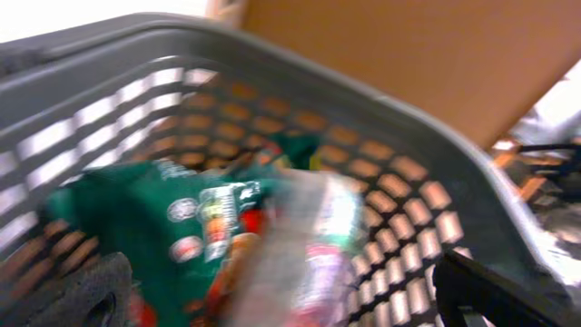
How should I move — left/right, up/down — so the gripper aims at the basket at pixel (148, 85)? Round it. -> About 5 inches to the left and 1 inch up.
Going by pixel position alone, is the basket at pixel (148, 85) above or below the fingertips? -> The basket at pixel (148, 85) appears above the fingertips in the frame.
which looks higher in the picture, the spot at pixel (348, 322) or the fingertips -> The fingertips are higher in the picture.
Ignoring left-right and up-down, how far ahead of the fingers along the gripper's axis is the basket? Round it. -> Roughly 7 inches ahead of the tips.
